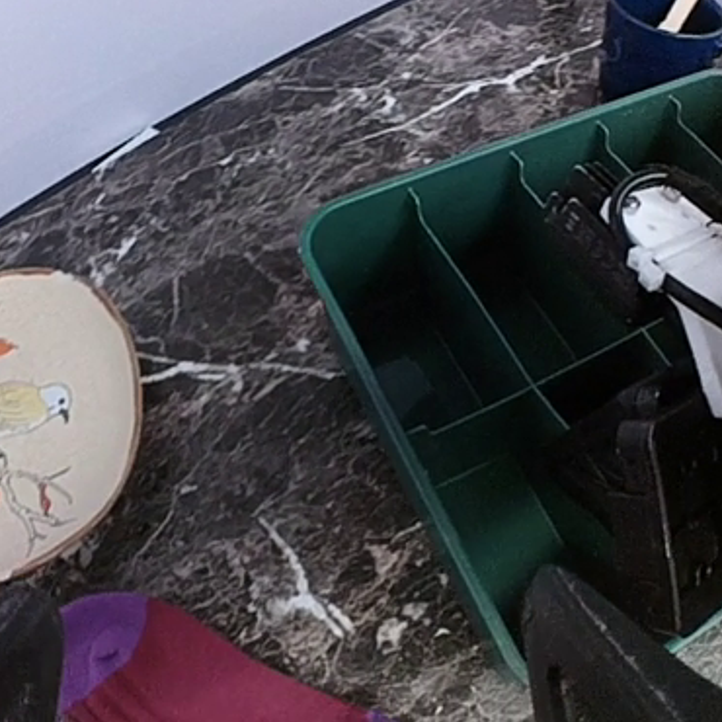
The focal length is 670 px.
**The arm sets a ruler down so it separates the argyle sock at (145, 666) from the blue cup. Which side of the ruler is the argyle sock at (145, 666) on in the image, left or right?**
left

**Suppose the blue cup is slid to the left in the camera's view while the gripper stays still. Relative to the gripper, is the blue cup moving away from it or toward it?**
toward it

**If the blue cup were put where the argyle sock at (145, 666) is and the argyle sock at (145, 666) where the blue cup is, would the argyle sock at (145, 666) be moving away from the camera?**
yes

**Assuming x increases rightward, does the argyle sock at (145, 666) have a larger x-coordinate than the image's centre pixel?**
no

